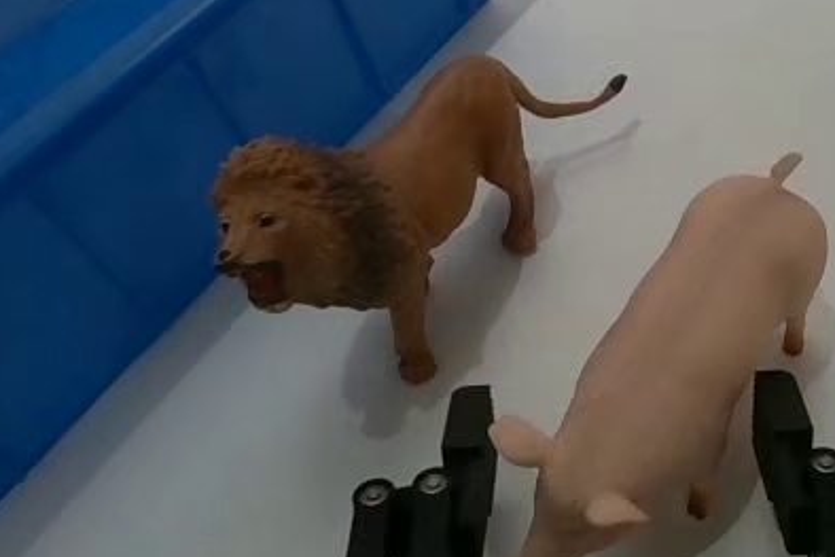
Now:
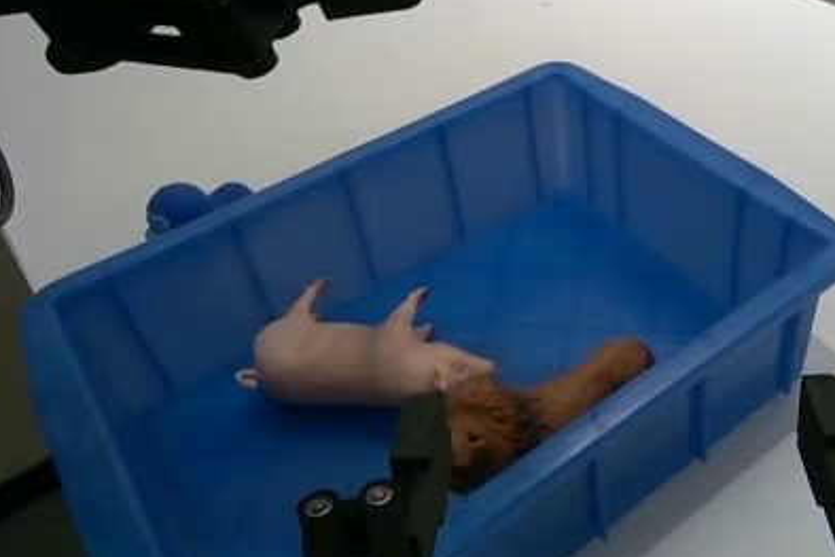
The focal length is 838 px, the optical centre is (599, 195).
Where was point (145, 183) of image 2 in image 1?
out of view
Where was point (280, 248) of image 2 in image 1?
out of view
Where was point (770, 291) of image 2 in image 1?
out of view
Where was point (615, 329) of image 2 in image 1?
hidden
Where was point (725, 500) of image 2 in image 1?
hidden
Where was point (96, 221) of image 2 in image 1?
out of view
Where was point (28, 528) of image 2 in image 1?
out of view
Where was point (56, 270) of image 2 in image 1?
out of view
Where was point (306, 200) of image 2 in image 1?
out of view
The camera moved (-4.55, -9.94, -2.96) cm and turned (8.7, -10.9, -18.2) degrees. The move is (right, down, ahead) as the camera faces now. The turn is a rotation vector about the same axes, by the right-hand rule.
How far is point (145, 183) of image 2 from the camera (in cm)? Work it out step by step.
Same point in image 1: out of view, so can't triangulate
Depth by eye ≈ 45.4 cm
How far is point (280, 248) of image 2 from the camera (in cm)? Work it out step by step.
Same point in image 1: out of view, so can't triangulate
Depth by eye ≈ 33.8 cm
